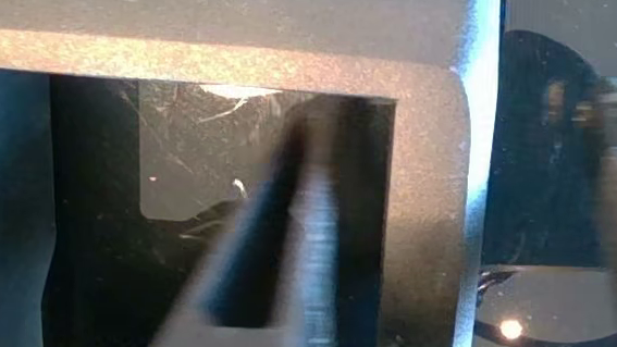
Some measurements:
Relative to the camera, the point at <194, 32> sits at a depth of 0.09 m.
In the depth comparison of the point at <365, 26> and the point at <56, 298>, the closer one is the point at <365, 26>.
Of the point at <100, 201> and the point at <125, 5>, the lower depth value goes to the point at <125, 5>.
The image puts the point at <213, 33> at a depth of 0.09 m.
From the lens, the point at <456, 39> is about 0.09 m away.
